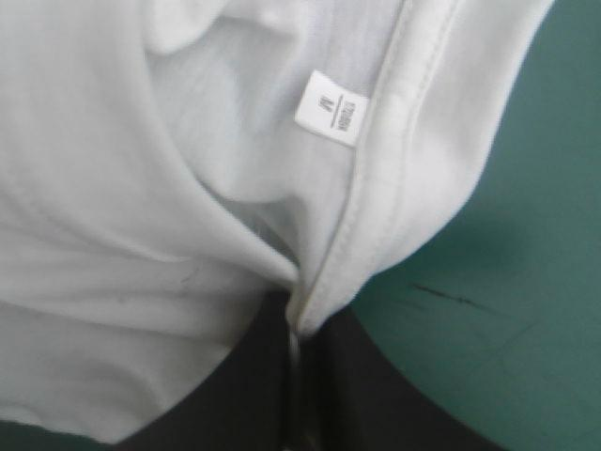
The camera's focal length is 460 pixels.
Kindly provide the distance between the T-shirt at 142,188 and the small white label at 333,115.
approx. 4.0 cm
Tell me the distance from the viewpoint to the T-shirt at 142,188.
approx. 9.0 cm
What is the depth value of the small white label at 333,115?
approx. 9.1 cm
